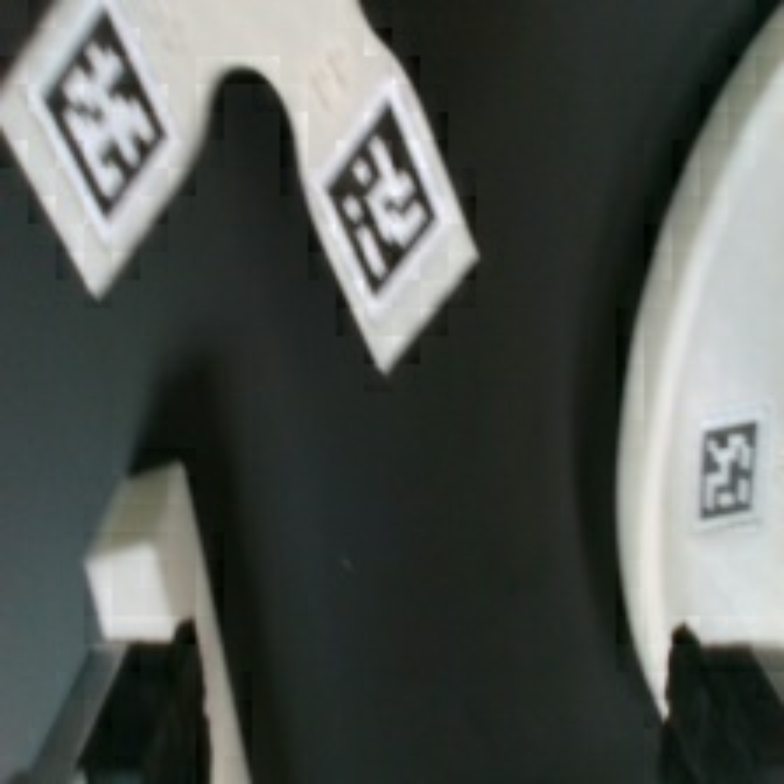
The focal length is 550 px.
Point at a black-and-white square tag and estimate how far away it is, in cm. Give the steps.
Pixel: (103, 120)
Edge pixels: (58, 141), (151, 94)
Span in the image = sqrt((151 - 58)^2 + (141 - 94)^2) = 104 px
Actual span ≈ 2.2 cm
Depth = focal length * actual span / span in the image = 550 * 2.2 / 104 = 11.6 cm
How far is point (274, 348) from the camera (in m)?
0.18
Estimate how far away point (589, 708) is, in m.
0.22
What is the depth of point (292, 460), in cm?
19.1
